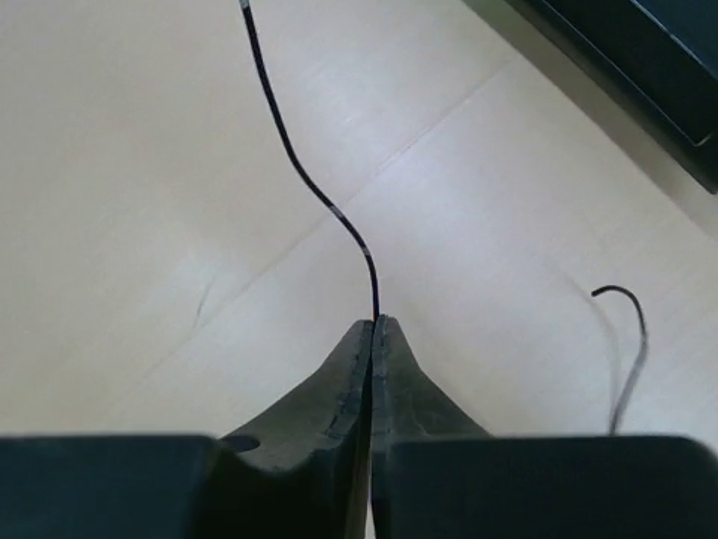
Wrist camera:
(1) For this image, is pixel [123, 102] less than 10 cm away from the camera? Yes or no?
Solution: no
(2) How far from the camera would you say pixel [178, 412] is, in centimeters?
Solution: The depth is 23.5 cm.
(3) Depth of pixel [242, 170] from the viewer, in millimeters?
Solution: It's about 241 mm away.
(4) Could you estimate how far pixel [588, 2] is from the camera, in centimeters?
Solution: It's about 17.7 cm away.
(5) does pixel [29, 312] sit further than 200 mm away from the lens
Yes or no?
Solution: yes
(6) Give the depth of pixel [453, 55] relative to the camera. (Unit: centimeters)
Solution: It's 22.5 cm away.
